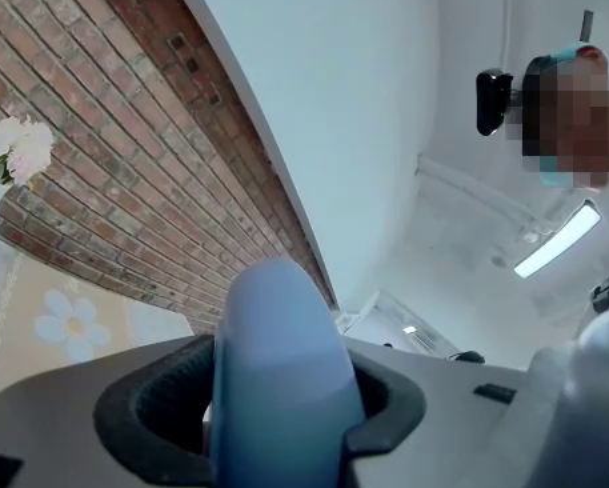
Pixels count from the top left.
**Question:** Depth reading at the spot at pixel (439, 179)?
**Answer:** 210 centimeters

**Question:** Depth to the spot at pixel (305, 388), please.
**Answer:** 8 centimeters

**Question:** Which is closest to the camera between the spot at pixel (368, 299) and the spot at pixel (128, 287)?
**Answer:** the spot at pixel (128, 287)

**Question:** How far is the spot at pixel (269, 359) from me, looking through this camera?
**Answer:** 8 centimeters

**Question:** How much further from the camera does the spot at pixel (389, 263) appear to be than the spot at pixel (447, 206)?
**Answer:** 162 centimeters

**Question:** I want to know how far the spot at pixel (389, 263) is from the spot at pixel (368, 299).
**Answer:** 90 centimeters

